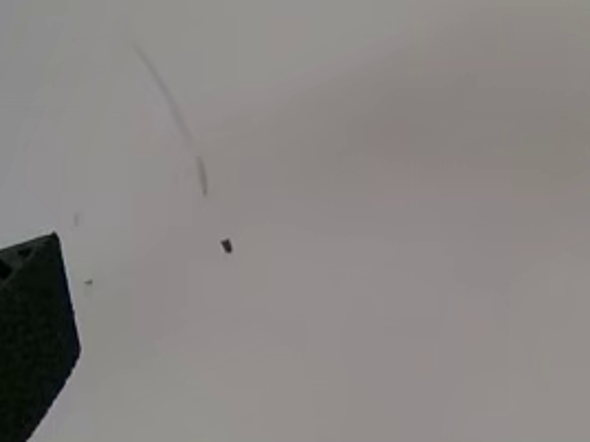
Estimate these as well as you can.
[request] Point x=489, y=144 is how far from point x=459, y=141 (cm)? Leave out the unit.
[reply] 1.3
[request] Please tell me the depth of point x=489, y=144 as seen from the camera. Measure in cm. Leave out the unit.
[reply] 35.2
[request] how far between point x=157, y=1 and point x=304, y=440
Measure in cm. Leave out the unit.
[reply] 22.2
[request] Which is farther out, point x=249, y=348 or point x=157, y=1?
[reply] point x=157, y=1
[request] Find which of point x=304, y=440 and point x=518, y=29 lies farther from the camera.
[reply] point x=518, y=29
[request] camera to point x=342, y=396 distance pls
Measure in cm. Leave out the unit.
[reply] 32.5
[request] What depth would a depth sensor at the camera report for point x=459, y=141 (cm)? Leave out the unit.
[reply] 35.6
